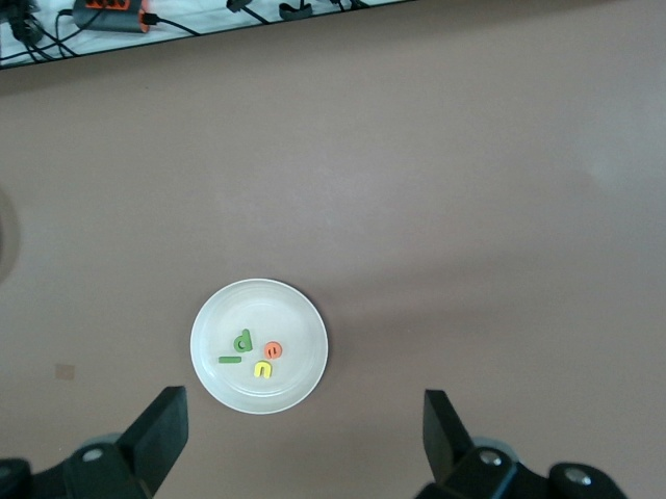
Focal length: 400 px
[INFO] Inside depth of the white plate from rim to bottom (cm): 1.8 cm
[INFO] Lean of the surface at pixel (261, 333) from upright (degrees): 89°
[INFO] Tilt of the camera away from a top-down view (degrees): 3°
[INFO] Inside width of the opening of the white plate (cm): 18.6 cm
